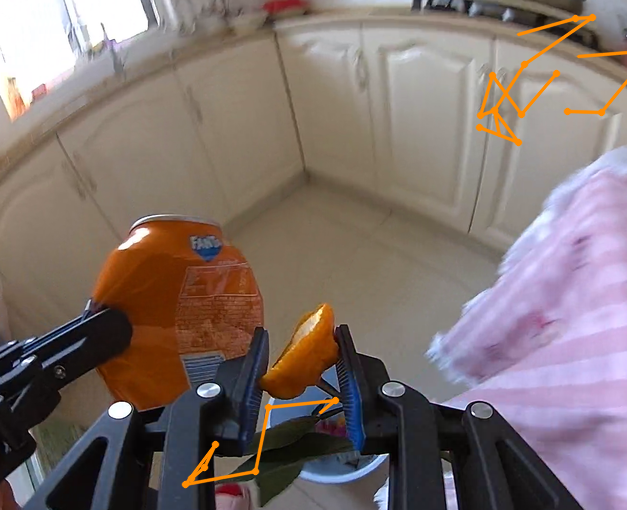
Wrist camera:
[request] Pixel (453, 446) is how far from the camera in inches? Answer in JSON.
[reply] {"result_in": 2.5}
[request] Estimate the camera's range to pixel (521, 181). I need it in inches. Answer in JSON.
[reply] {"result_in": 26.4}
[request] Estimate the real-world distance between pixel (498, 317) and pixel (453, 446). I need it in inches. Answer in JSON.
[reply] {"result_in": 8.7}
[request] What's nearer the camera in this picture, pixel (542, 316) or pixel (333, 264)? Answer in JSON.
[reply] {"result": "pixel (542, 316)"}
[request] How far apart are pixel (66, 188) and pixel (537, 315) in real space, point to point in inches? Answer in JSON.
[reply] {"result_in": 42.0}
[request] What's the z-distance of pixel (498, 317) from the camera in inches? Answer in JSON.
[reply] {"result_in": 9.3}
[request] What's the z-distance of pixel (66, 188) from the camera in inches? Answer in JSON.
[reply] {"result_in": 25.5}
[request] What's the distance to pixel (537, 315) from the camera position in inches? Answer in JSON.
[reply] {"result_in": 7.1}
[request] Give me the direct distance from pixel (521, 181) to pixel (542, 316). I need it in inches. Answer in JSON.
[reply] {"result_in": 27.3}
